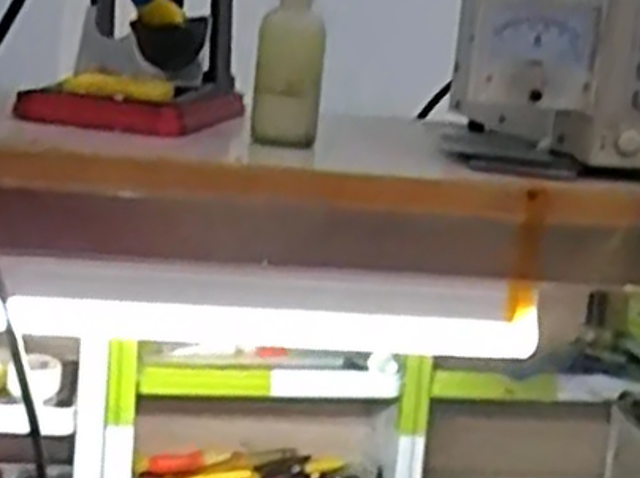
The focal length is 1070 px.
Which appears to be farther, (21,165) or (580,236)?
(580,236)

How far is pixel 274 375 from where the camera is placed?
0.724m

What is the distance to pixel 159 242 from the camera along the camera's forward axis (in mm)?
495

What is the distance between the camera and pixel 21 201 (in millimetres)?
474

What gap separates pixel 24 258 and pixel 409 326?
185 mm

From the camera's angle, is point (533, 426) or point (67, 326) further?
point (533, 426)

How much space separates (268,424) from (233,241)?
373 mm

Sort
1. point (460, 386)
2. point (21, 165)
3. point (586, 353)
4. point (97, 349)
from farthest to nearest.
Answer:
point (586, 353) → point (460, 386) → point (97, 349) → point (21, 165)

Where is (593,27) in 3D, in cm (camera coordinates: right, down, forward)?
(13.5, -10.4, 52.6)

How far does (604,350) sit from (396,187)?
39.2 centimetres

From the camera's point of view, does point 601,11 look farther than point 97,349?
No

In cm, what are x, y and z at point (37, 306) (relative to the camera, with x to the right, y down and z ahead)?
(-13.0, 3.1, 49.0)

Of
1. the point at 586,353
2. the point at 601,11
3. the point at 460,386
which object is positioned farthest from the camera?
the point at 586,353

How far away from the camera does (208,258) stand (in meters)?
0.503

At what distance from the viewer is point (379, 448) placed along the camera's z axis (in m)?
0.839

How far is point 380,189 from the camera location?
49.5 cm

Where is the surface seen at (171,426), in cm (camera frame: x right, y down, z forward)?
(-11.4, 14.5, 83.0)

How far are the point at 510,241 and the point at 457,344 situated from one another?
0.058 metres

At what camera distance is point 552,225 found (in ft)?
1.705

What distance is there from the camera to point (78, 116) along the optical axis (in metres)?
0.560

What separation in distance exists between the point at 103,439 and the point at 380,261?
29.1 centimetres

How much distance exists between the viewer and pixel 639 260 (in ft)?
1.739

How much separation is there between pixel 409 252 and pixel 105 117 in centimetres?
17.6
